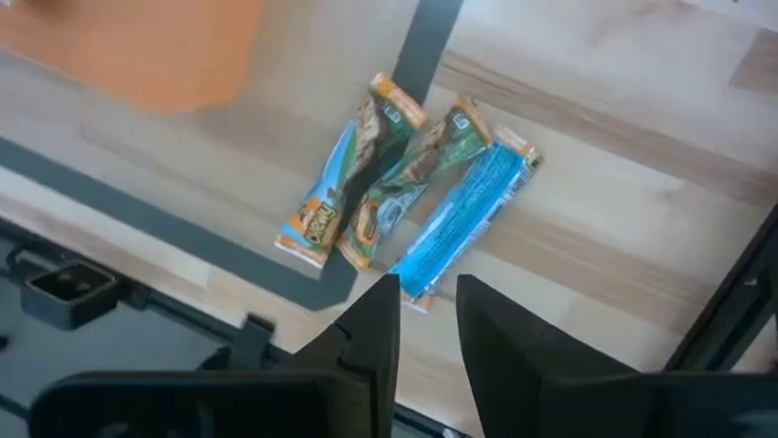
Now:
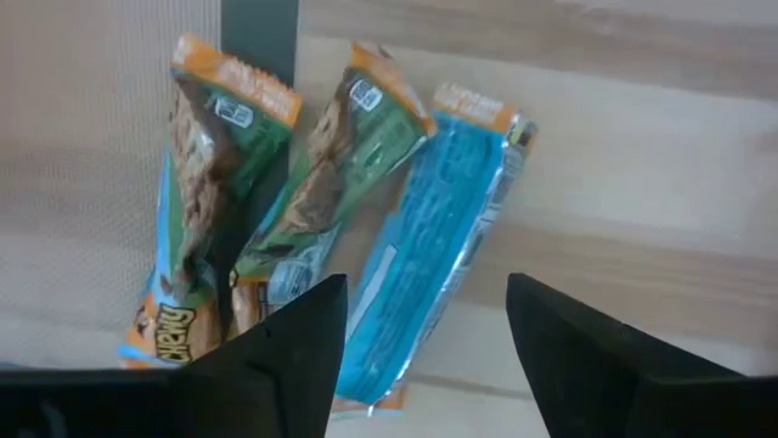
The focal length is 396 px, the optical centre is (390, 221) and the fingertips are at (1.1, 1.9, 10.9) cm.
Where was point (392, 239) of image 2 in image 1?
[453, 198]
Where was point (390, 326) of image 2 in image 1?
[440, 245]
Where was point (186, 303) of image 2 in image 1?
[336, 206]
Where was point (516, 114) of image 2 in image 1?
[532, 148]
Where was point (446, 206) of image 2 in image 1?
[486, 186]
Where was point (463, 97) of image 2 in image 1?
[508, 134]
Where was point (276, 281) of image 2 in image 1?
[382, 208]
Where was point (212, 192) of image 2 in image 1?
[371, 150]
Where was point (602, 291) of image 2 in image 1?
[558, 259]
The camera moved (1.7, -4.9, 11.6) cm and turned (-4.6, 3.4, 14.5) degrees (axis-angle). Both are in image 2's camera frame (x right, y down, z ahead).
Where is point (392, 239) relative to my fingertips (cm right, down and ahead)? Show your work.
Match in image 1: (453, 198)
Lens distortion: small
Corrected for the turn = (453, 198) rotated by (4.6, -3.4, -14.5) degrees = (418, 154)
Parallax in y = 154 − 239 = -85 px
Pixels from centre = 154 − 221 = -67 px
Depth = (focal length × move down − pixels from centre × move ahead) ÷ parallax = (396 × (-4.9) − (-67) × 11.6) ÷ (-85) = (-1940.4 − (-777.2)) ÷ (-85) = -1163.2 ÷ (-85) = 13.7 cm
Right of the camera = (x − centre x) × depth ÷ focal length = (392 − 390) × 13.7 ÷ 396 = 0.1 cm
Down from the camera = (y − centre y) × depth ÷ focal length = (239 − 221) × 13.7 ÷ 396 = 0.6 cm
Offset = (right, down, depth) − fingertips = (0.1, 0.6, 13.7) − (1.1, 1.9, 10.9) = (-1.0, -1.3, 2.8) cm
Between the fingers? no
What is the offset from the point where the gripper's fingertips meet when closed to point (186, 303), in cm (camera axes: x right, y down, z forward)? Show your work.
Match in image 1: (336, 206)
Lens distortion: small
Corrected for the turn = (336, 206) rotated by (4.6, -3.4, -14.5) degrees = (306, 191)
Parallax in x = 306 − 186 = 120 px
Pixels from centre = 306 − 390 = -84 px
Depth = (focal length × move right − pixels from centre × move ahead) ÷ parallax = (396 × 1.7 − (-84) × 11.6) ÷ 120 = (673.2 − (-974.4)) ÷ 120 = 1647.6 ÷ 120 = 13.7 cm
Right of the camera = (x − centre x) × depth ÷ focal length = (186 − 390) × 13.7 ÷ 396 = -7.1 cm
Down from the camera = (y − centre y) × depth ÷ focal length = (303 − 221) × 13.7 ÷ 396 = 2.8 cm
Offset = (right, down, depth) − fingertips = (-7.1, 2.8, 13.7) − (1.1, 1.9, 10.9) = (-8.2, 0.9, 2.8) cm
Between the fingers? no
